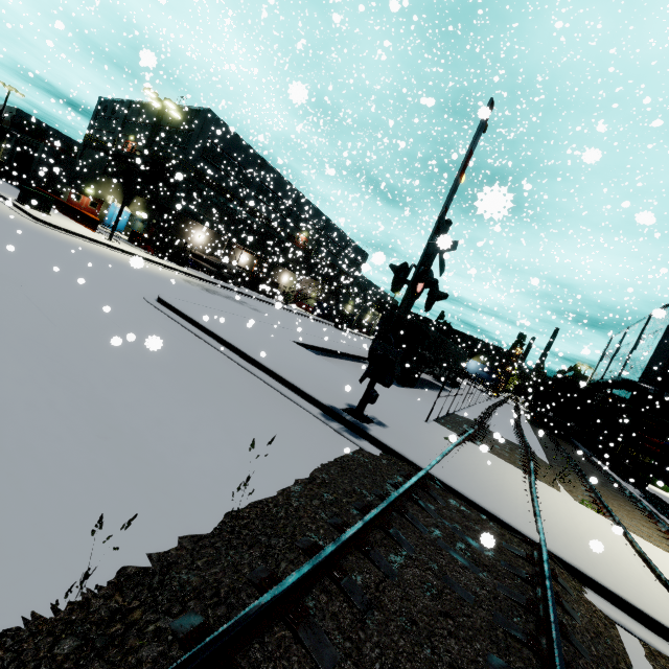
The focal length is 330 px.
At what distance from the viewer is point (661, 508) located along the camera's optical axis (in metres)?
15.5

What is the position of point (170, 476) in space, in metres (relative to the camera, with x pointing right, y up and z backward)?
(-1.81, -1.57, -3.71)

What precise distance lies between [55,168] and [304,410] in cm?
950

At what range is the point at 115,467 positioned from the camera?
346 cm

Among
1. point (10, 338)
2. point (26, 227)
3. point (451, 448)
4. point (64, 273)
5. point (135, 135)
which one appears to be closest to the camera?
point (10, 338)

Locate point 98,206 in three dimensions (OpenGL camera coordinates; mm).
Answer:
(-25347, 13769, -35969)

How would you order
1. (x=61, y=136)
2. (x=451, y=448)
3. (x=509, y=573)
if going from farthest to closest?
(x=61, y=136), (x=451, y=448), (x=509, y=573)

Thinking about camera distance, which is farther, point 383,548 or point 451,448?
point 451,448

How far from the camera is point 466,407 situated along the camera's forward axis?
21.2 meters

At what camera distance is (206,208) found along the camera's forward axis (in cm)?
3703

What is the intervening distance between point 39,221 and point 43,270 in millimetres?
12250

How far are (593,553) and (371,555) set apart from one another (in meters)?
5.50

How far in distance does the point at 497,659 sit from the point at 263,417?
4.55 metres

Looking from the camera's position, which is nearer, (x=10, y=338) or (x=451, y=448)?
(x=10, y=338)

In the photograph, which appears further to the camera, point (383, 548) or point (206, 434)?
point (206, 434)

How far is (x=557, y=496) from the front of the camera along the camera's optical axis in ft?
30.7

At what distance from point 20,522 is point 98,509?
52 cm

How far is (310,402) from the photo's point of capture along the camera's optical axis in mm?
8211

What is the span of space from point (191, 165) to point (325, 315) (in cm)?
2563

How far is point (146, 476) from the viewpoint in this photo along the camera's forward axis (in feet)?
11.6

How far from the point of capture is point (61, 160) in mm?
32094

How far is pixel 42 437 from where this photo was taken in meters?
3.42

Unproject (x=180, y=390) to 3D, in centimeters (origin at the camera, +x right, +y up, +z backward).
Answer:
(-273, -99, -593)
